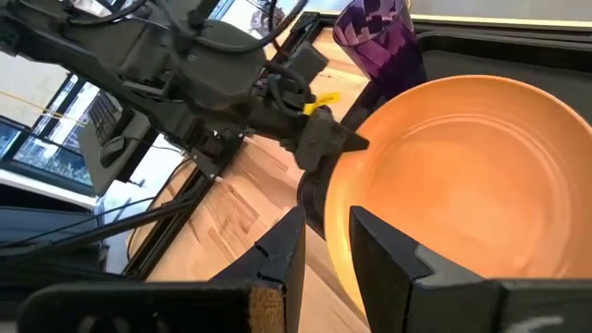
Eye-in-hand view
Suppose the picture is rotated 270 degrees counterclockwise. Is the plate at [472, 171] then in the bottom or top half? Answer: bottom
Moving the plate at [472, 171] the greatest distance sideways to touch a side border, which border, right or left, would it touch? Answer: left
